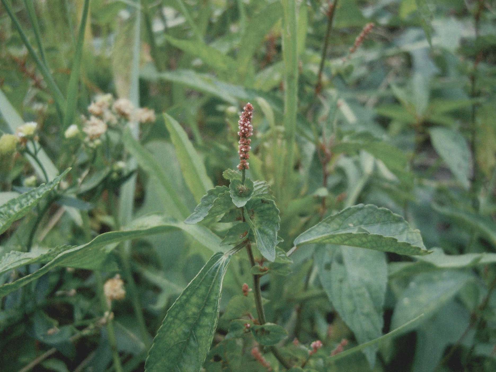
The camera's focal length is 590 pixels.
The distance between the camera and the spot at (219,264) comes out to 237 mm.
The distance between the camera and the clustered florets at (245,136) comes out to 215 mm.
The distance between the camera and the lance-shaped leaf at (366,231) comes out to 246 mm.
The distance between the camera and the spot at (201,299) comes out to 232 mm.
